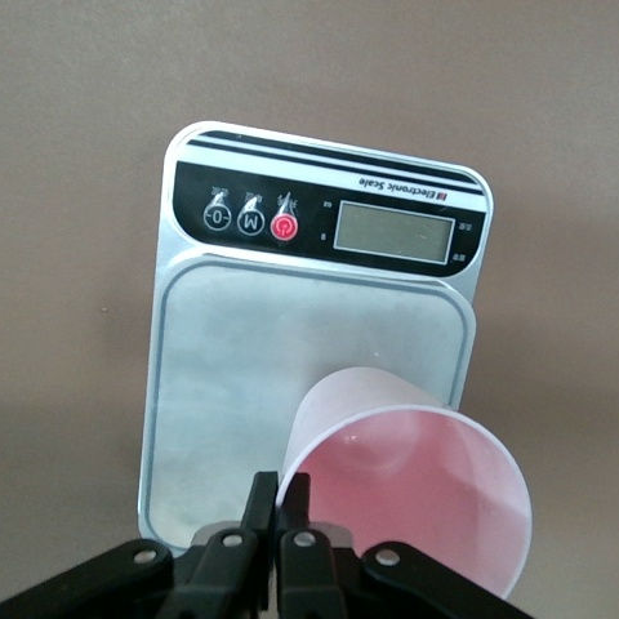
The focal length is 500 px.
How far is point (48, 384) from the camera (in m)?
0.24
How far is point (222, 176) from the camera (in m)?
0.21
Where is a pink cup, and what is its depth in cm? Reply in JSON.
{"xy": [404, 470], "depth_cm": 21.5}
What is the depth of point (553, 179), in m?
0.25
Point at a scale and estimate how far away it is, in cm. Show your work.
Location: (315, 258)
Edge pixels: (150, 333), (468, 363)
Apparent size = √((468 − 150)² + (363 − 333)²) = 319 px
True size ≈ 14.4 cm
Depth = focal length × true size ÷ apparent size = 500 × 14.4 ÷ 319 = 22.6 cm
